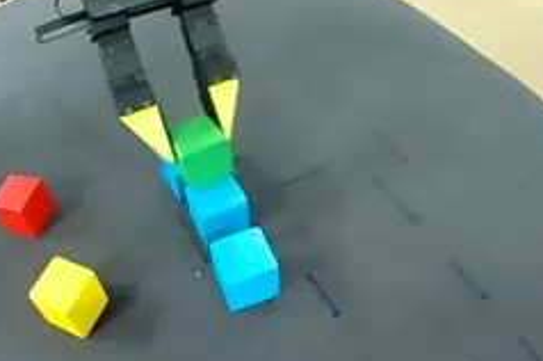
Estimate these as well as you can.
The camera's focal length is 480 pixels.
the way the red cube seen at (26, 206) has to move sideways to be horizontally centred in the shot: right.
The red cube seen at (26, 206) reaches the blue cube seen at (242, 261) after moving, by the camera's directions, 14.9 centimeters to the right, 3.4 centimeters down and 3.0 centimeters back.
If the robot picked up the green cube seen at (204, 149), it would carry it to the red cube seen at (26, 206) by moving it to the left in the frame.
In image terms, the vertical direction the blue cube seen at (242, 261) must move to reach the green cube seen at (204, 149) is up.
